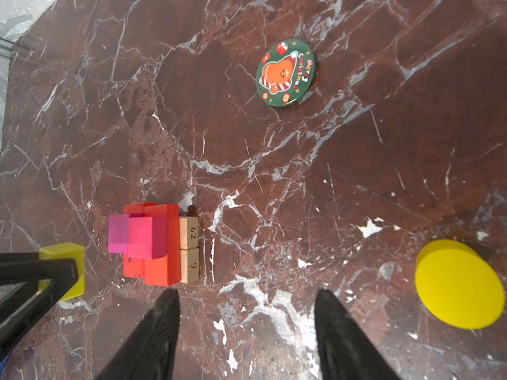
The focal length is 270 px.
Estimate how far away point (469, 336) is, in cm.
13.2
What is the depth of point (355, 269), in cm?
16.4
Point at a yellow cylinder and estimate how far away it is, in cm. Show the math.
Location: (459, 284)
Endpoints: (431, 313), (484, 260)
Apparent size = √((484 - 431)² + (313 - 260)²) = 75 px
True size ≈ 3.1 cm
Distance from the camera = focal length × true size / apparent size = 270 × 3.1 / 75 = 11.2 cm
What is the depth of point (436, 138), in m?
0.149
